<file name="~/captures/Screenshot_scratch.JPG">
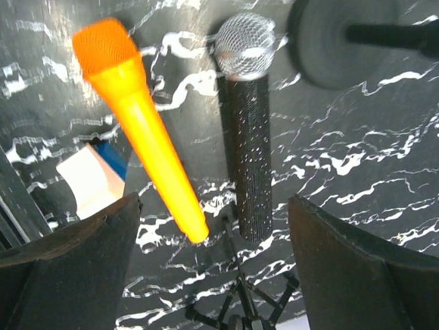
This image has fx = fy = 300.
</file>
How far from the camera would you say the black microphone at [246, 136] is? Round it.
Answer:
28 cm
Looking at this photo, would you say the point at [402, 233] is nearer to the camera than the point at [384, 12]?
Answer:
no
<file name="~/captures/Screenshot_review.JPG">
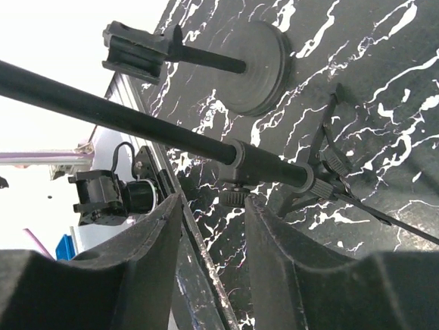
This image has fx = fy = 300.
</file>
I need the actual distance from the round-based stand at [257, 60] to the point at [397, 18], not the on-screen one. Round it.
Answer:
14 cm
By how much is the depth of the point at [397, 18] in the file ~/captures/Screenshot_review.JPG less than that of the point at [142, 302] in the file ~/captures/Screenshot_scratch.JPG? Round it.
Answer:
14 cm
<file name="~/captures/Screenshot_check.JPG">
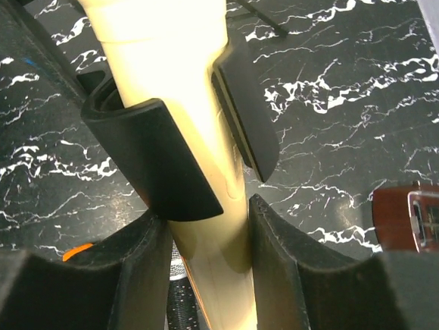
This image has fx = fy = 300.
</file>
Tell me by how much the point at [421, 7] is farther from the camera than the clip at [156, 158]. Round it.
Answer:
38 cm
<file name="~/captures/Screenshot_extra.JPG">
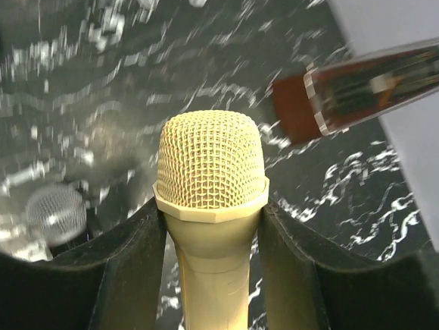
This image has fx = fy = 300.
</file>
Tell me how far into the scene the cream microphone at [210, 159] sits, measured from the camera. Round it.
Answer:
11 cm
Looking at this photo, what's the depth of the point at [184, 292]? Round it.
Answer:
14 cm
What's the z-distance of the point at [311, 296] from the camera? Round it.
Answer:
7 cm
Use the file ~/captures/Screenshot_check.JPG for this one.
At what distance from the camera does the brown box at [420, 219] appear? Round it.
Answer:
36 cm
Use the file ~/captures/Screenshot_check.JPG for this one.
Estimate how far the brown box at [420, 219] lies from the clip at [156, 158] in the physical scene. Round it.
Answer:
38 cm
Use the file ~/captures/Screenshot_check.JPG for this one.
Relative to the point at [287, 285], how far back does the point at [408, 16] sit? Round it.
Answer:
40 cm
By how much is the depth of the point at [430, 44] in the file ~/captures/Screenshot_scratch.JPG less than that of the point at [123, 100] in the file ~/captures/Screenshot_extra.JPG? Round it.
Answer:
14 cm
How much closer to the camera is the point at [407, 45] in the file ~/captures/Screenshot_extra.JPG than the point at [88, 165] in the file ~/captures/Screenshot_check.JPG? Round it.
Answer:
15 cm
